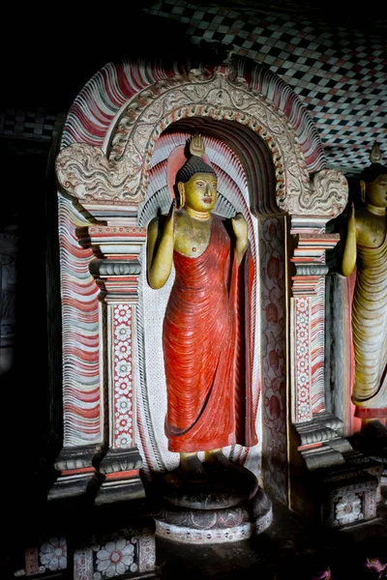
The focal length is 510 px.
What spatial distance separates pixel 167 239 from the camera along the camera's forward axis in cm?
321

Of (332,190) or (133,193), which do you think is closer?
(133,193)

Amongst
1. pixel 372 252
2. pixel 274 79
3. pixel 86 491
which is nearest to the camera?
pixel 86 491

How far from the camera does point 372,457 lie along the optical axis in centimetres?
412

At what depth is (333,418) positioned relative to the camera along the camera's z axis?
3.79m

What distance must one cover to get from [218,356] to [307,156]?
5.08ft

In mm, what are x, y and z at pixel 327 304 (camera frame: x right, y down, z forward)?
(1170, 131, 4492)

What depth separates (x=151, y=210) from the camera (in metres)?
3.58

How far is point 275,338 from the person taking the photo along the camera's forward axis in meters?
3.72

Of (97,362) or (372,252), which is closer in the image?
(97,362)

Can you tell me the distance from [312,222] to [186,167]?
946mm

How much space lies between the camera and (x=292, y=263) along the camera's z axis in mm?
3541

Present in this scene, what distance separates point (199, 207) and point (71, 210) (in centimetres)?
85

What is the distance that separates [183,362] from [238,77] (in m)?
1.92

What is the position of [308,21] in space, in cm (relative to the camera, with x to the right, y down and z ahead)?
(79, -184, 353)

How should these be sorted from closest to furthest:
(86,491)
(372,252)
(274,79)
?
1. (86,491)
2. (274,79)
3. (372,252)

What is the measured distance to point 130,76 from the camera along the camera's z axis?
312 centimetres

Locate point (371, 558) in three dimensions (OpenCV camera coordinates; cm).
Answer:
(93, 140, 269)

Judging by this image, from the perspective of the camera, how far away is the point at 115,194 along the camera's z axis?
296 centimetres

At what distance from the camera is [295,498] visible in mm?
3545

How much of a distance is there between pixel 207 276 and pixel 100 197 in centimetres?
92

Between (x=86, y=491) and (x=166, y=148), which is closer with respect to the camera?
(x=86, y=491)

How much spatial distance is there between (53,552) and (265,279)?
2.26 metres
